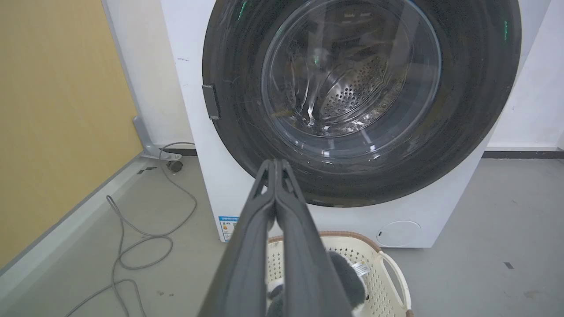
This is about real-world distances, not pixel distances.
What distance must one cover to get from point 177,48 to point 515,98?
1243 millimetres

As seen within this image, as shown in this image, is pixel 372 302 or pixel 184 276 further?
pixel 184 276

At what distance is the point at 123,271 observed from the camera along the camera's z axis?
62.1 cm

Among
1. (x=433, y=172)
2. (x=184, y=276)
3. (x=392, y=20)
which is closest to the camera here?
(x=392, y=20)

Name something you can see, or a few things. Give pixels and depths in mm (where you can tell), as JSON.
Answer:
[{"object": "basket", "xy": [352, 241], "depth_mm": 510}, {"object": "plush toy", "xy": [346, 282]}, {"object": "yellow panel", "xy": [57, 110], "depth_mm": 669}]

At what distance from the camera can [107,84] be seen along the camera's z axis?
0.853 metres

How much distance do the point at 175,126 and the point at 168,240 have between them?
1.955 ft

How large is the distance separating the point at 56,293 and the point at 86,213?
30.9cm

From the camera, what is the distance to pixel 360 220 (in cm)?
56.1

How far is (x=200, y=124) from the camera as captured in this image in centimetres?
44.1

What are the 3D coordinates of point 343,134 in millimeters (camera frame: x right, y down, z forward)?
(140, -41, 481)

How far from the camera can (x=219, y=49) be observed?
0.342m

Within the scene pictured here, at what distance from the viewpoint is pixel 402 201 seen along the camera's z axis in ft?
1.696

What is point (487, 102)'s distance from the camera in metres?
0.333

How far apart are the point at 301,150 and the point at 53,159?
2.656 feet

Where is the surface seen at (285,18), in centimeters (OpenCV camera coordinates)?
(0.8, -21.7, 34.3)

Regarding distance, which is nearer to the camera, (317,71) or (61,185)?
(317,71)

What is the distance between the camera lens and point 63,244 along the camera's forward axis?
27.58 inches
